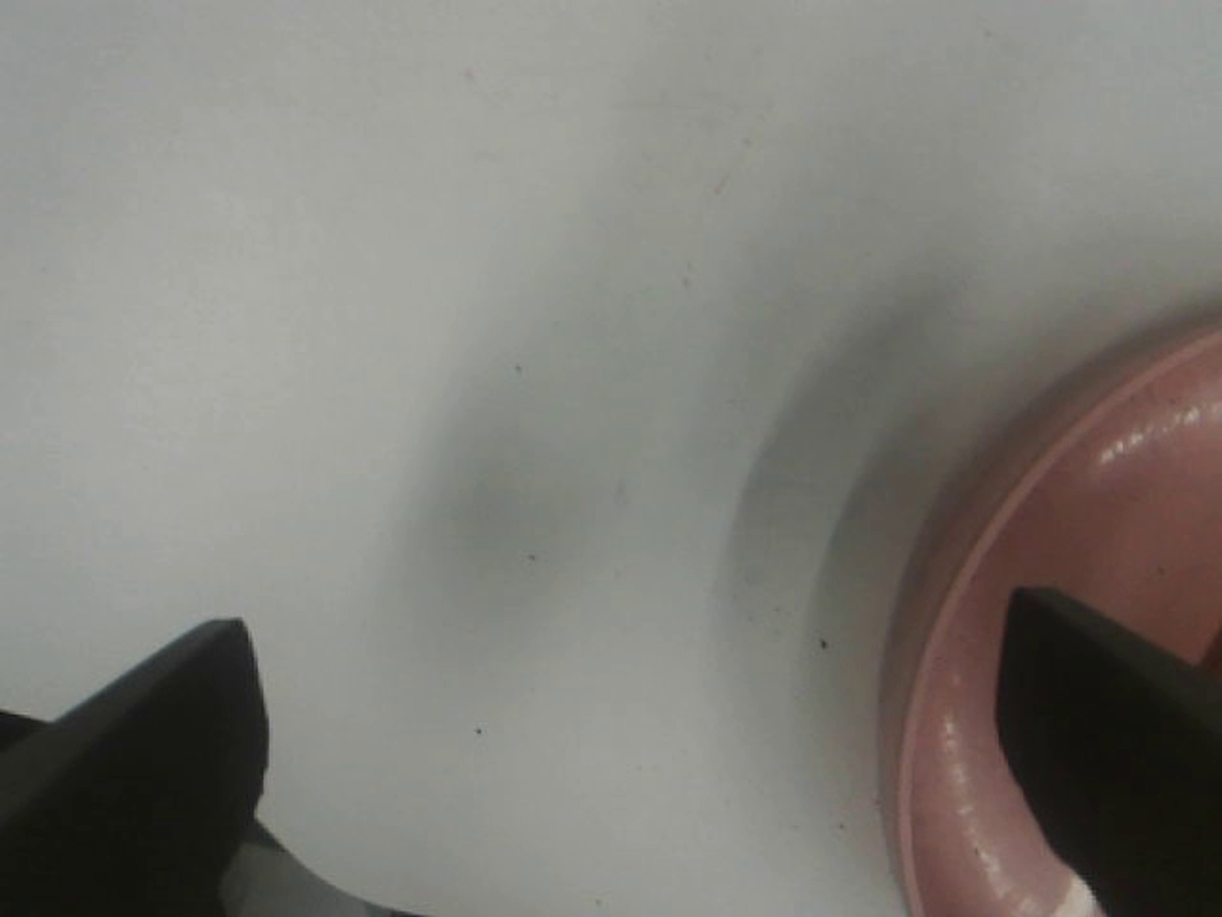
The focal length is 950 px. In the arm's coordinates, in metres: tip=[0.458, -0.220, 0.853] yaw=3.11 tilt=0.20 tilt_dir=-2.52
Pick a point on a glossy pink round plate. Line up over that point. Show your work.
Glossy pink round plate: pixel (1096, 501)
Where the gripper would land: (534, 462)
Error right in the picture ≈ 0.132 m
Error up in the picture ≈ -0.013 m
Picture right, in the arm's axes = (cos(yaw), sin(yaw)) = (cos(3.11), sin(3.11)) = (-1.000, 0.032)
Picture up, in the arm's axes = (-sin(yaw), cos(yaw)) = (-0.032, -1.000)
Move = error right × picture right + error up × picture up = 0.132 × (-1.000, 0.032) + (-0.013) × (-0.032, -1.000) = (-0.132, 0.017) m
Goal = tip + move = (0.458, -0.220) + (-0.132, 0.017) = (0.326, -0.203) m
Distance to move = √((-0.132)² + 0.017²) = 0.133 m
Lined up before moving (within 0.02 m)? 0.133 ≥ 0.02, so no
